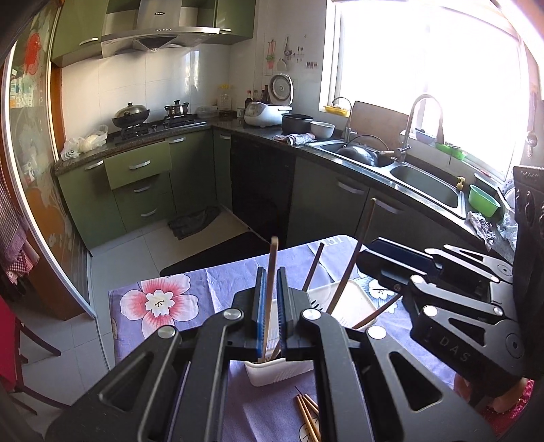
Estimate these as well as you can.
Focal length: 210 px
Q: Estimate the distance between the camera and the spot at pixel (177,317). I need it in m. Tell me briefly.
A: Maybe 0.325 m.
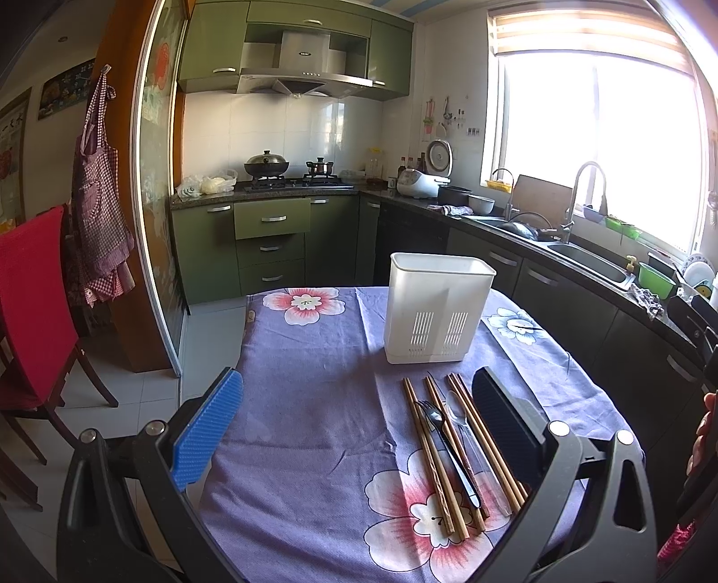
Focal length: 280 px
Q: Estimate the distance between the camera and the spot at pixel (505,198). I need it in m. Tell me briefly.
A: Maybe 1.434 m.
